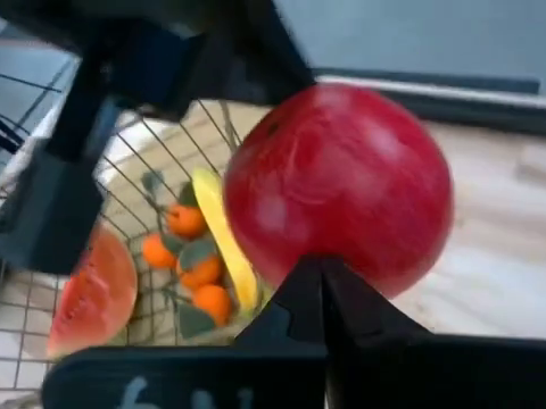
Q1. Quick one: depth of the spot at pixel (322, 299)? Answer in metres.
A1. 0.084 m

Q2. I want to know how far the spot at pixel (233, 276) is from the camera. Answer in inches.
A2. 13.4 in

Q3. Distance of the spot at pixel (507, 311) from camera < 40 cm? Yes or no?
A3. yes

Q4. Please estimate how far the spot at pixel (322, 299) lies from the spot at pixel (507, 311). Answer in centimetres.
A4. 26.1 cm

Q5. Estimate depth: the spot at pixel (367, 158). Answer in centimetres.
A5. 10.9 cm

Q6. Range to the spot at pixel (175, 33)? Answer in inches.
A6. 4.6 in

